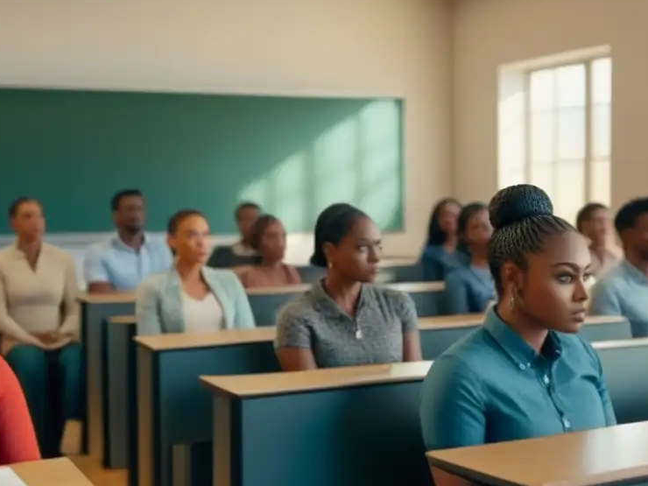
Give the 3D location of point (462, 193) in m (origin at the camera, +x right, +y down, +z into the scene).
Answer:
(1.14, -0.40, 7.95)

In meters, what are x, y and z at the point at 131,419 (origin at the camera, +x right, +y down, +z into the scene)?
(-0.76, 0.70, 3.77)

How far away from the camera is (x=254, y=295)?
4.50 m

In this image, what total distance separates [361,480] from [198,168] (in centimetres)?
478

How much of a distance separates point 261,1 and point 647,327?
4369 mm

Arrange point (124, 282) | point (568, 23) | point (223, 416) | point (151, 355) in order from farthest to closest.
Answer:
1. point (568, 23)
2. point (124, 282)
3. point (151, 355)
4. point (223, 416)

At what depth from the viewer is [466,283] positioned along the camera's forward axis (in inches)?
169

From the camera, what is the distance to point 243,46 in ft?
23.4

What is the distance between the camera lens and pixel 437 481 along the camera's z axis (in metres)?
1.81

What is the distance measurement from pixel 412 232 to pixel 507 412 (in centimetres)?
603

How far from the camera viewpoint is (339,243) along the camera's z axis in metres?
2.99

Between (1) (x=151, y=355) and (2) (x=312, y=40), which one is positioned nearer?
(1) (x=151, y=355)

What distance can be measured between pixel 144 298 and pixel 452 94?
15.8 feet

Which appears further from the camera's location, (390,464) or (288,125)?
(288,125)

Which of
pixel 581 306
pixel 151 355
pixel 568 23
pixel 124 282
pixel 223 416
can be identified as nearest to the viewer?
pixel 581 306

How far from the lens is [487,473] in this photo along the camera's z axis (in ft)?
4.86

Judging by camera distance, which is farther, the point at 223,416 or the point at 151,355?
the point at 151,355

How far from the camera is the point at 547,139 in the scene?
7.45 m

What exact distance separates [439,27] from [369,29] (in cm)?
69

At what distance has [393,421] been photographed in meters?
2.51

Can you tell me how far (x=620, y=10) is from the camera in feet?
21.0

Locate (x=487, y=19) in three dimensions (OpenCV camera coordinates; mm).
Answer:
(1286, -1761, 7612)

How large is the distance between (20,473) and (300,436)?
0.88 m
